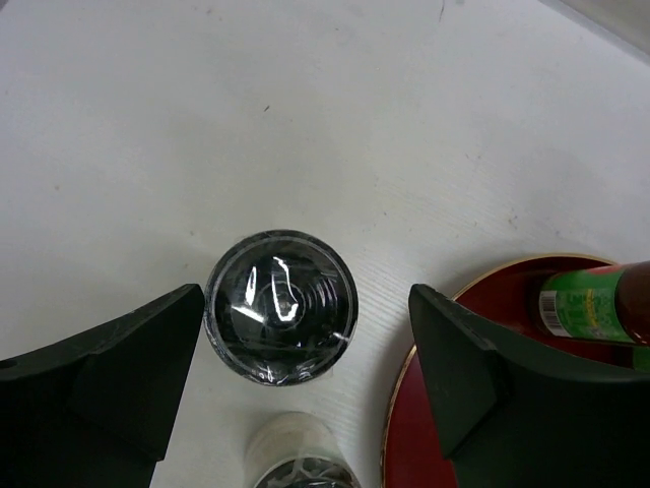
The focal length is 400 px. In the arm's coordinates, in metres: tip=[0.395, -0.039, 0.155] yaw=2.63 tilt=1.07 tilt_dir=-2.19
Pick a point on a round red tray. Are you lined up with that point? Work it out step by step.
Round red tray: pixel (413, 463)
Spot straight below the gripper: (301, 295)
Offset right in the picture ~ 0.103 m
Offset up in the picture ~ -0.112 m
Picture right, in the arm's axes = (cos(yaw), sin(yaw)) = (cos(2.63), sin(2.63)) = (-0.872, 0.490)
Picture up, in the arm's axes = (-sin(yaw), cos(yaw)) = (-0.490, -0.872)
Move = offset right * picture right + offset up * picture up = 0.103 * (-0.872, 0.490) + (-0.112) * (-0.490, -0.872) = (-0.035, 0.148) m
New position = tip + move = (0.395, -0.039) + (-0.035, 0.148) = (0.360, 0.109) m
Distance to move = sqrt((-0.035)**2 + 0.148**2) = 0.152 m
Lined up (within 0.02 m)? 0.152 >= 0.02, so no
